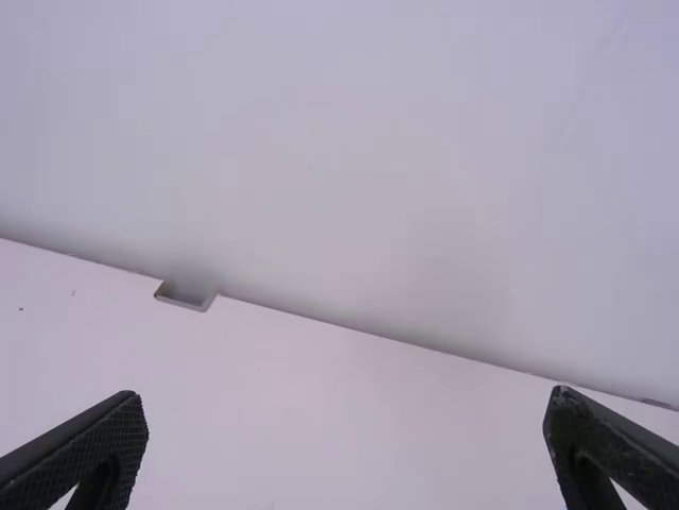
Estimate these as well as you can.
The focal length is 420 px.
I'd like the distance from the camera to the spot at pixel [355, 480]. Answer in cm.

35.5 cm

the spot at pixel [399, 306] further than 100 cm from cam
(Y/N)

N

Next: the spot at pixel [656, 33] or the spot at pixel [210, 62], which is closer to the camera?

the spot at pixel [656, 33]

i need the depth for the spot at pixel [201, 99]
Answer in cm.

37.4 cm

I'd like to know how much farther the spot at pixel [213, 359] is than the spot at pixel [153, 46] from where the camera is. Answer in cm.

7.0 cm

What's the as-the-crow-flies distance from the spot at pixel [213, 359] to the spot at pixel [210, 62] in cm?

27.9 cm

